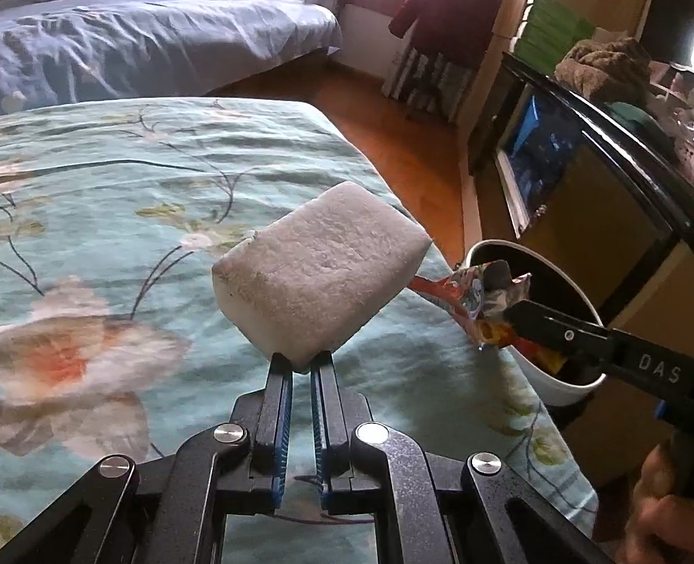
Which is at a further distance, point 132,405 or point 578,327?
point 578,327

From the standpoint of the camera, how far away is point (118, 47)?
44.7 centimetres

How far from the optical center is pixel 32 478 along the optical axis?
93mm

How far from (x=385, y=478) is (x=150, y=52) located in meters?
0.741

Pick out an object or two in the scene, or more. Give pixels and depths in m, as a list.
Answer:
- flowered bed (14, 246): 0.161 m
- white foam block (321, 279): 0.127 m

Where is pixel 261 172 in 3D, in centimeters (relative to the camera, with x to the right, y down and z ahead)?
(-6.8, -8.8, 28.5)

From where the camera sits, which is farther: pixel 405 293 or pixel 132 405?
pixel 405 293

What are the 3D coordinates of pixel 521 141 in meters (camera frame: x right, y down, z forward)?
(0.569, -0.433, 1.032)

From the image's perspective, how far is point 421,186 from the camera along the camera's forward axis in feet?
4.841

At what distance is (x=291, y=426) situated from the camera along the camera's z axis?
0.155 m

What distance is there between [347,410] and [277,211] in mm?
191

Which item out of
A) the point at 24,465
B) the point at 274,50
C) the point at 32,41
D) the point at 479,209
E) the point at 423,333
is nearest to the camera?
the point at 24,465

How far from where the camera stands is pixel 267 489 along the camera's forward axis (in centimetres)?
6.8

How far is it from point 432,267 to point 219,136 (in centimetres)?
21.9

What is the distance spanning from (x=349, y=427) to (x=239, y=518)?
0.254 feet

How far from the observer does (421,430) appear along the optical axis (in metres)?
0.174

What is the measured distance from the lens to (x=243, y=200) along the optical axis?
0.253 m

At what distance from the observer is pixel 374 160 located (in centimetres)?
151.7
